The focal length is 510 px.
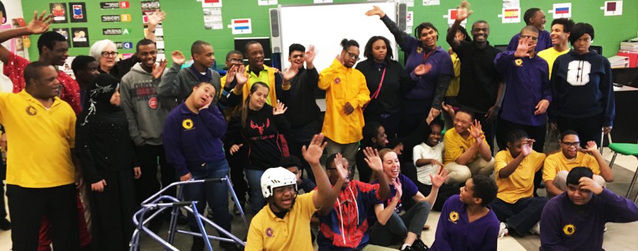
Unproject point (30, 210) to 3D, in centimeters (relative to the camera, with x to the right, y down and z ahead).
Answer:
(-181, 53, 322)

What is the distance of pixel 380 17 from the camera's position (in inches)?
192

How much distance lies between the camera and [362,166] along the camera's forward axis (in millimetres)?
4363

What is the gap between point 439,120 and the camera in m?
4.86

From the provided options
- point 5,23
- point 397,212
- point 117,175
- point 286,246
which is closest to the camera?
point 286,246

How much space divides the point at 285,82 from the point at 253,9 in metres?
3.63

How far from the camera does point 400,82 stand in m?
4.78

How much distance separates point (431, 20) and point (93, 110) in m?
5.82

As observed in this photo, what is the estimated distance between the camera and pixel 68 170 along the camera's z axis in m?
3.34

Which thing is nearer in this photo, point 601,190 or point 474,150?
point 601,190

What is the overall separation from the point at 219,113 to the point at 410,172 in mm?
1797

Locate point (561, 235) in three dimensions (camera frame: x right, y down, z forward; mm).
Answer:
(1558, 706, 3283)

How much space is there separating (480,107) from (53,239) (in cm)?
368

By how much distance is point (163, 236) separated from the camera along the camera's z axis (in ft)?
13.9

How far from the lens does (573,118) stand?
4.62 m

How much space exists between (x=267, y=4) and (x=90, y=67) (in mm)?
4200

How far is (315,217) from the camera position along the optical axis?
3951 millimetres

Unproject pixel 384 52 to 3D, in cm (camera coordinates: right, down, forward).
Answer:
(59, -66, 463)

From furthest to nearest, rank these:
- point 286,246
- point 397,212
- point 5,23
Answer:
1. point 5,23
2. point 397,212
3. point 286,246

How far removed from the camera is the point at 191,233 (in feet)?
11.4

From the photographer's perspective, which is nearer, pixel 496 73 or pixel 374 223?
pixel 374 223

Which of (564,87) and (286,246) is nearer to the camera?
(286,246)

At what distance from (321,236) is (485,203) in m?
1.04
